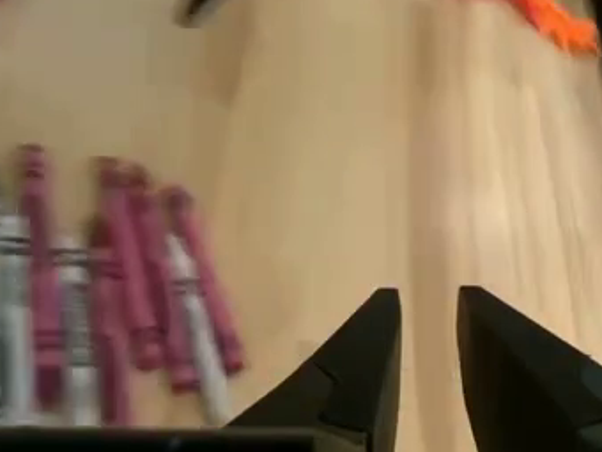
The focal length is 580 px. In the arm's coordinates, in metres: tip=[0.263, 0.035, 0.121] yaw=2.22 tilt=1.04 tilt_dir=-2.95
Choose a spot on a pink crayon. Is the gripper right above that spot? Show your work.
Pink crayon: at (185, 222)
Spot straight below the gripper: (177, 414)
Gap right in the picture ≈ -0.012 m
Gap up in the picture ≈ 0.072 m
Picture right, in the arm's axes = (cos(yaw), sin(yaw)) = (cos(2.22), sin(2.22)) = (-0.605, 0.797)
Picture up, in the arm's axes = (-sin(yaw), cos(yaw)) = (-0.797, -0.605)
Move = gap right × picture right + gap up × picture up = -0.012 × (-0.605, 0.797) + 0.072 × (-0.797, -0.605) = (-0.050, -0.053) m
Goal = tip + move = (0.263, 0.035) + (-0.050, -0.053) = (0.213, -0.018) m
Length of the move = √((-0.050)² + (-0.053)²) = 0.073 m
Lined up (within 0.02 m)? 0.073 ≥ 0.02, so no
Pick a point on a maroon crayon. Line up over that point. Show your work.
Maroon crayon: at (142, 327)
Spot straight below the gripper: (177, 414)
Gap right in the picture ≈ -0.020 m
Gap up in the picture ≈ 0.027 m
Picture right, in the arm's axes = (cos(yaw), sin(yaw)) = (cos(2.22), sin(2.22)) = (-0.605, 0.797)
Picture up, in the arm's axes = (-sin(yaw), cos(yaw)) = (-0.797, -0.605)
Move = gap right × picture right + gap up × picture up = -0.020 × (-0.605, 0.797) + 0.027 × (-0.797, -0.605) = (-0.009, -0.032) m
Goal = tip + move = (0.263, 0.035) + (-0.009, -0.032) = (0.254, 0.003) m
Length of the move = √((-0.009)² + (-0.032)²) = 0.033 m
Already lined up (within 0.02 m)? 0.033 ≥ 0.02, so no
